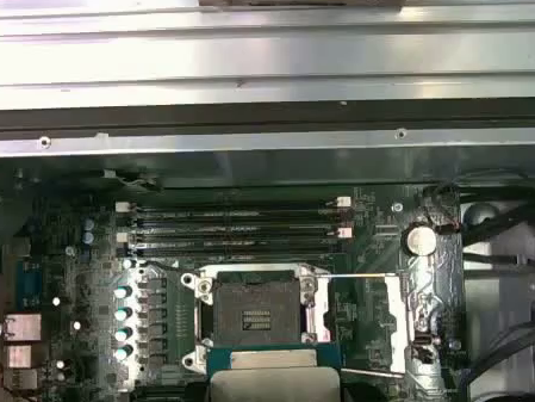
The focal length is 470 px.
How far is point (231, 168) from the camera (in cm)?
28.2
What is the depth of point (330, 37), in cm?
35.4
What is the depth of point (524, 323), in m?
0.333
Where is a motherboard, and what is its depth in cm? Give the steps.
Pixel: (134, 280)
Edges: (6, 320), (462, 315)
Size in pixels = √((462 − 6)² + (320 − 315)²) = 456 px
Physical size ≈ 30.1 cm
Distance = focal length × physical size ÷ size in pixels = 470 × 30.1 ÷ 456 = 31.0 cm
